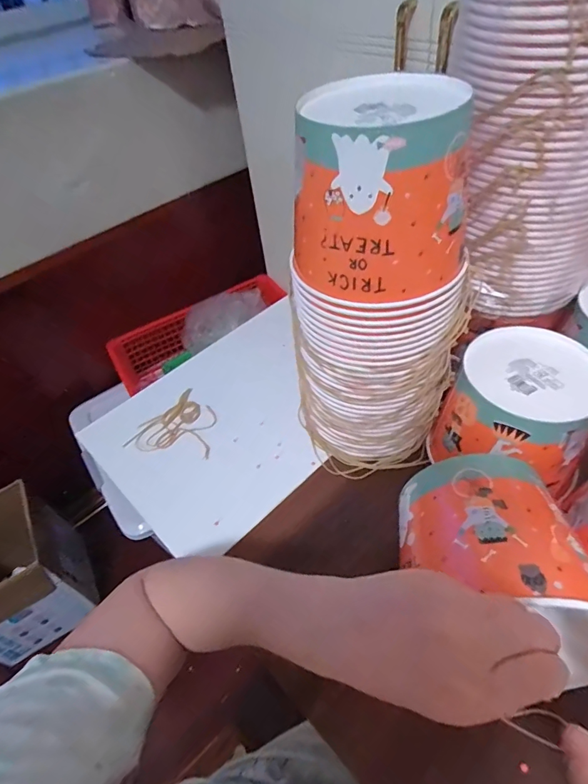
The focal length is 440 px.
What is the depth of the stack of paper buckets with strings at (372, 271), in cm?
44.1
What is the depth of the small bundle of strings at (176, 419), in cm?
60.3
